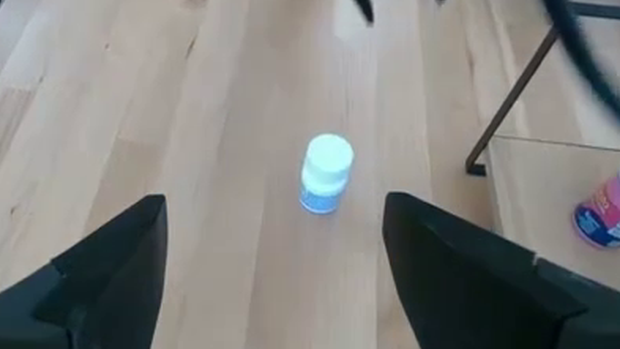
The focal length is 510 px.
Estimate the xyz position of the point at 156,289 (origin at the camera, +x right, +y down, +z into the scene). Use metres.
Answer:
(-0.027, 0.020, 0.089)

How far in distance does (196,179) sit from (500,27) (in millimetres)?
373

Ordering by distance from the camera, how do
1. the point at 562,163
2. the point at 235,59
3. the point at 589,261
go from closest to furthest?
the point at 589,261 → the point at 562,163 → the point at 235,59

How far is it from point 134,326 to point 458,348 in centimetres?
5.1

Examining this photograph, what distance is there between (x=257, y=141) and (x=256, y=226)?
85 mm

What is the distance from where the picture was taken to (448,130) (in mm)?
495

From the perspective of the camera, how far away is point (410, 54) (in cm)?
54.4

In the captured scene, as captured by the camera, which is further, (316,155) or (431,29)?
(431,29)

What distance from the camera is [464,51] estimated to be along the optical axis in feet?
1.815

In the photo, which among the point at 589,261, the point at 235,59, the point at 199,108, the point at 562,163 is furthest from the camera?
the point at 235,59

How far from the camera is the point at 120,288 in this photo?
0.069m

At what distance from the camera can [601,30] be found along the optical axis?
592mm

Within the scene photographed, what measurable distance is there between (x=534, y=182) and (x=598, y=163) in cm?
5.9

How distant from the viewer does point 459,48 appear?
1.823 feet

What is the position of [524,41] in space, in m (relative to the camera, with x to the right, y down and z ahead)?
(0.225, -0.142, 0.571)

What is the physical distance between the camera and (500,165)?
0.423m

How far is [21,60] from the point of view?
1.586 ft

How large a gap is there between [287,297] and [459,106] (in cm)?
25.3

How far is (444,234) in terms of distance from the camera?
8.9cm

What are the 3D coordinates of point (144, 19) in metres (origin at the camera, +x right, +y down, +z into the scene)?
(-0.181, -0.169, 0.531)

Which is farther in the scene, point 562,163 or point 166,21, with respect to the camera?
point 166,21

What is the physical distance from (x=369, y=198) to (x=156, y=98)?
219 mm

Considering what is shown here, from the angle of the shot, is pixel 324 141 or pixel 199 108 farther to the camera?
pixel 199 108
